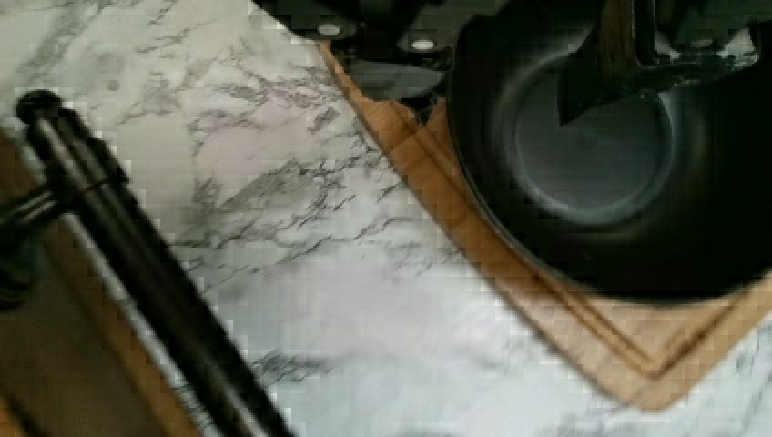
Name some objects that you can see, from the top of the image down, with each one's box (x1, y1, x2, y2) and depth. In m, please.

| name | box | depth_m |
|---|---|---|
| black frying pan | [450, 0, 772, 302] | 0.289 |
| wooden cutting board | [322, 47, 772, 410] | 0.282 |

